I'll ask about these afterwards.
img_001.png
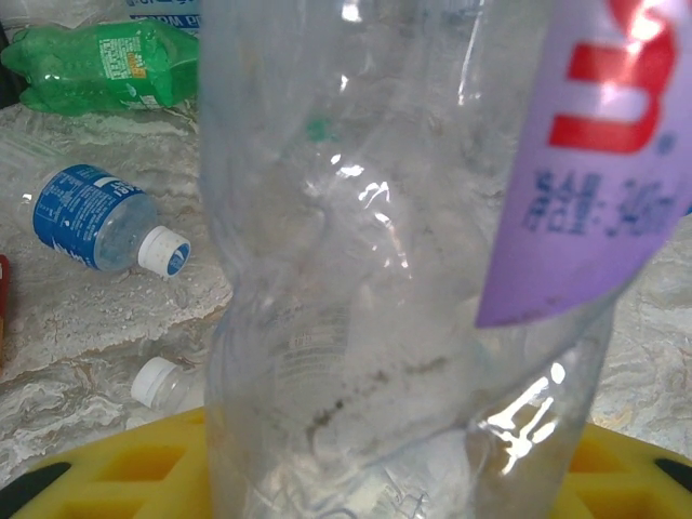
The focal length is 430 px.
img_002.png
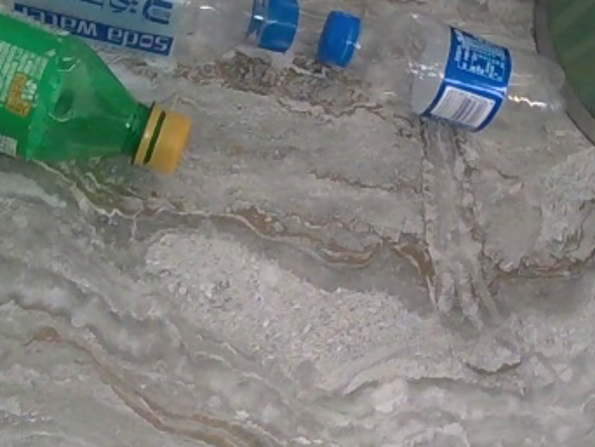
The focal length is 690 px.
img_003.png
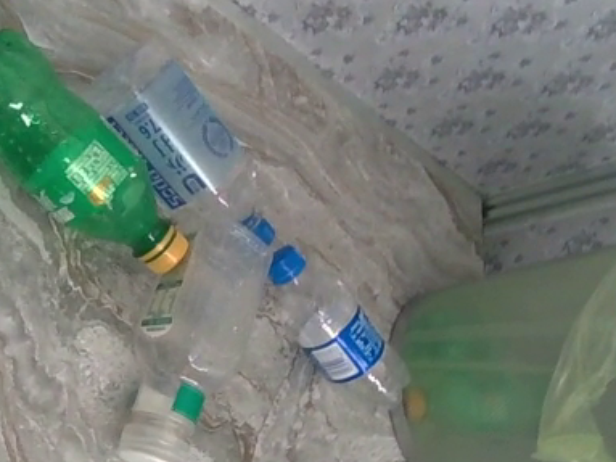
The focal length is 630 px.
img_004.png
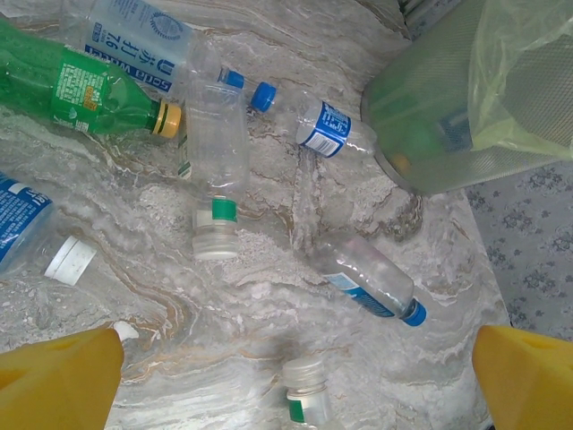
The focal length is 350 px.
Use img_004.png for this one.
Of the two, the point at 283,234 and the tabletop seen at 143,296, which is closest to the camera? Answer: the tabletop seen at 143,296
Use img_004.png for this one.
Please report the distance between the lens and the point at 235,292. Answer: about 34.7 centimeters
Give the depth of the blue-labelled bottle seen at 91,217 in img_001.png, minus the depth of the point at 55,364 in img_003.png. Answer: -8.8 centimeters
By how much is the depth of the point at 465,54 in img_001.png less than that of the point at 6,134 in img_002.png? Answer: 7.0 centimeters
